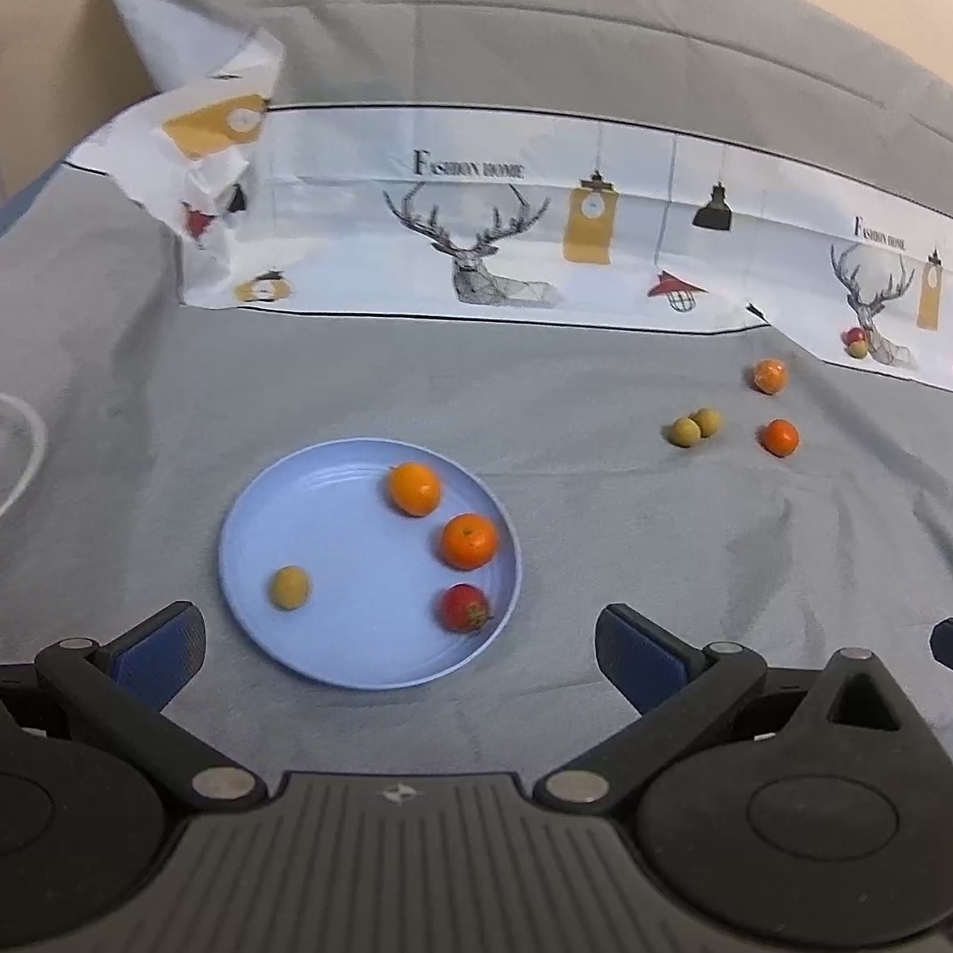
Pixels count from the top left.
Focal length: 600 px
what is distance between the orange at x=468, y=541 and the pale blue plate at x=320, y=511
In inches, please. Return JSON.
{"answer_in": 4.2}
What is the distance between the camera and the red fruit at x=463, y=607? In inches, please. Return JSON.
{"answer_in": 14.2}
I'd like to know the width of the pale blue plate. In inches, please. Return JSON.
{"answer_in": 7.7}
How wide should I open the fingers to get around the orange at x=468, y=541? In inches, please. Return JSON.
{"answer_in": 1.5}
The red fruit at x=463, y=607 — how wide is it in reality? In inches, please. Return JSON.
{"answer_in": 1.2}
